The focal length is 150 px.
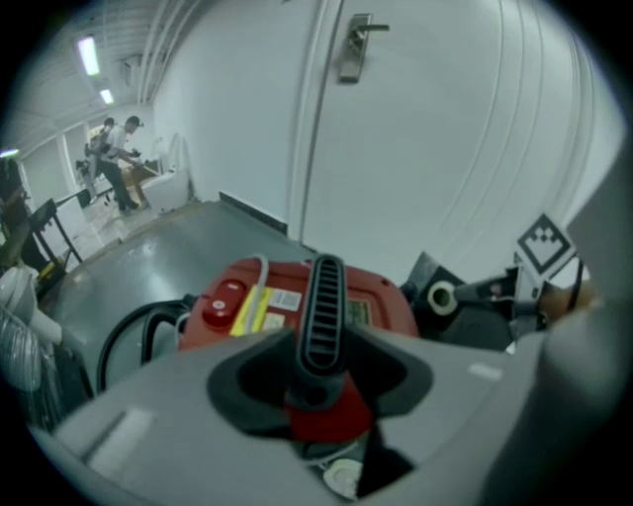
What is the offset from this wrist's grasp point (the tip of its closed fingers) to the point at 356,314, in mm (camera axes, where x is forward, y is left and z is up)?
(33, -30, -9)

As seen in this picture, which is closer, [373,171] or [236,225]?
[373,171]

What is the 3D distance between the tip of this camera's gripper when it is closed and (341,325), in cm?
1.3

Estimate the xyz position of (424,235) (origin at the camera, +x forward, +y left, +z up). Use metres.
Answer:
(0.489, -0.399, 0.069)

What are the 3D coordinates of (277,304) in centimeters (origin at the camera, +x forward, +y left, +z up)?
(13.7, 4.0, -5.0)

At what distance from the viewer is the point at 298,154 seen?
59.8 centimetres

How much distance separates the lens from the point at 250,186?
907 millimetres

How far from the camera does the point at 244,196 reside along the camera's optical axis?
3.277 ft

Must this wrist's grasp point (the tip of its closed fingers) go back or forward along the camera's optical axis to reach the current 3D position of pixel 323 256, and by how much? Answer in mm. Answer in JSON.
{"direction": "forward", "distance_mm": 26}

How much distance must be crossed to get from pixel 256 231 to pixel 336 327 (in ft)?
3.10

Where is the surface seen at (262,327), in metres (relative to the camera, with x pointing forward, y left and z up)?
(0.127, 0.053, -0.070)

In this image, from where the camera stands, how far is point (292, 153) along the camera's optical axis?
0.62 metres

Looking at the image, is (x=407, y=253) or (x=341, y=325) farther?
(x=407, y=253)

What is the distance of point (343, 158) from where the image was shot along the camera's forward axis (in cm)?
51.3

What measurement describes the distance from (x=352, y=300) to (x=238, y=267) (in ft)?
0.47

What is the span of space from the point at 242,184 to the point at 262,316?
111.0 centimetres

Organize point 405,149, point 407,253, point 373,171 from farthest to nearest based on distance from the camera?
point 407,253 > point 373,171 > point 405,149

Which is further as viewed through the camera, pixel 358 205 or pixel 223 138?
pixel 223 138

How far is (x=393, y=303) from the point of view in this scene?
0.497 feet

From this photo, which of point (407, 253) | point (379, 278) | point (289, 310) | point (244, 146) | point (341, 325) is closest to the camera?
point (341, 325)

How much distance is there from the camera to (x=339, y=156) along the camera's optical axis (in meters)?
0.52

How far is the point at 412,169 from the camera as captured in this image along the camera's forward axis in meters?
0.41

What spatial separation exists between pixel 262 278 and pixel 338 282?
0.275 feet

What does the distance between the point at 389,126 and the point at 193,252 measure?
108.6 cm

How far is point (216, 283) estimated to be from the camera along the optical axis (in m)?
0.15

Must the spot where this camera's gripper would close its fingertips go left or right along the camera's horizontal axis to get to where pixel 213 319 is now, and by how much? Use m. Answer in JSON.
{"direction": "left", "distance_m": 0.107}

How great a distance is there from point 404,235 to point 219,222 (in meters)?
1.15
